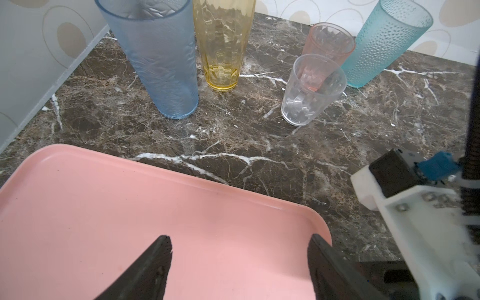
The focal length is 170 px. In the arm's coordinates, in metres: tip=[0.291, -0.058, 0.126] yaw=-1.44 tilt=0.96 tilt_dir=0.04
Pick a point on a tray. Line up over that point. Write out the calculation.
Tray: at (89, 205)
Spot straight below the gripper: (224, 246)
Error right in the image ≈ -0.165 m
Error up in the image ≈ 0.043 m
Image right, in the arm's axes = (cos(yaw), sin(yaw)) = (cos(-1.44), sin(-1.44)) = (0.130, -0.991)
Image up, in the arm's axes = (-sin(yaw), cos(yaw)) = (0.991, 0.130)
Move = error right × image right + error up × image up = -0.165 × (0.130, -0.991) + 0.043 × (0.991, 0.130) = (0.021, 0.169) m
New position = tip + move = (0.291, -0.058) + (0.021, 0.169) = (0.312, 0.111) m
Length of the move = √(0.021² + 0.169²) = 0.170 m
Lined up before the move (within 0.02 m)? 0.170 ≥ 0.02, so no
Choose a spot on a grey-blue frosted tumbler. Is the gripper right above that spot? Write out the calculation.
Grey-blue frosted tumbler: at (150, 25)
Spot straight below the gripper: (224, 246)
Error right in the image ≈ -0.074 m
Error up in the image ≈ 0.153 m
Image right, in the arm's axes = (cos(yaw), sin(yaw)) = (cos(-1.44), sin(-1.44)) = (0.130, -0.991)
Image up, in the arm's axes = (-sin(yaw), cos(yaw)) = (0.991, 0.130)
Move = error right × image right + error up × image up = -0.074 × (0.130, -0.991) + 0.153 × (0.991, 0.130) = (0.142, 0.093) m
New position = tip + move = (0.291, -0.058) + (0.142, 0.093) = (0.433, 0.035) m
Length of the move = √(0.142² + 0.093²) = 0.170 m
Lined up (within 0.02 m)? 0.170 ≥ 0.02, so no
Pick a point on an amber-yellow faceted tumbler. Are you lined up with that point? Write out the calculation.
Amber-yellow faceted tumbler: at (222, 18)
Spot straight below the gripper: (224, 246)
Error right in the image ≈ -0.014 m
Error up in the image ≈ 0.220 m
Image right, in the arm's axes = (cos(yaw), sin(yaw)) = (cos(-1.44), sin(-1.44)) = (0.130, -0.991)
Image up, in the arm's axes = (-sin(yaw), cos(yaw)) = (0.991, 0.130)
Move = error right × image right + error up × image up = -0.014 × (0.130, -0.991) + 0.220 × (0.991, 0.130) = (0.216, 0.042) m
New position = tip + move = (0.291, -0.058) + (0.216, 0.042) = (0.507, -0.016) m
Length of the move = √(0.216² + 0.042²) = 0.220 m
Lined up (within 0.02 m)? 0.220 ≥ 0.02, so no
